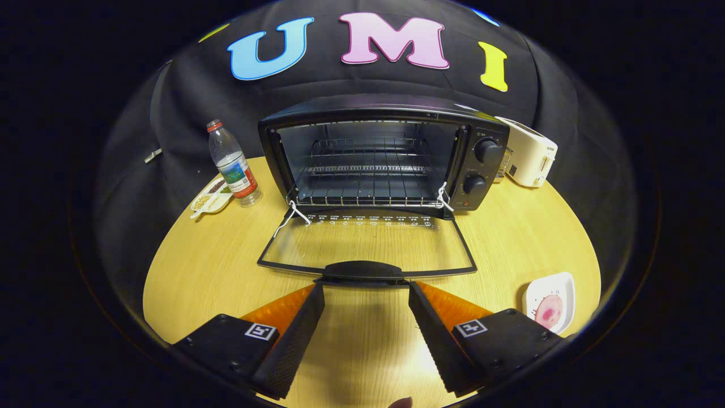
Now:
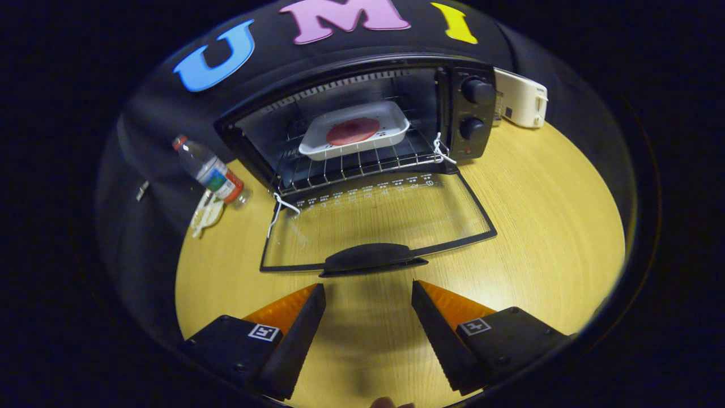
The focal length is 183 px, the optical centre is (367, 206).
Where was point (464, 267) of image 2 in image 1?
hidden
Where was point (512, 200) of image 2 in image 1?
[493, 250]
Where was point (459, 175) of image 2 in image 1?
[453, 222]
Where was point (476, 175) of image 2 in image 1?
[467, 225]
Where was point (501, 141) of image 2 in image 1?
[498, 197]
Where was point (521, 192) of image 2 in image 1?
[503, 244]
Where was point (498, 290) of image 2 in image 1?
hidden
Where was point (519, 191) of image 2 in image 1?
[501, 243]
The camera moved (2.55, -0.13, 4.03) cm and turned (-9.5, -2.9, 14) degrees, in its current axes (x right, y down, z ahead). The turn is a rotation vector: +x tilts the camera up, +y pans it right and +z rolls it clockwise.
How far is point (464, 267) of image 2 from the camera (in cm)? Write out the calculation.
In image 1: hidden, so can't triangulate
Estimated depth: about 17.8 cm
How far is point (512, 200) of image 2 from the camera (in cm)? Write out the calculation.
In image 1: (493, 250)
Lens distortion: too large to triangulate
Estimated depth: about 21.1 cm
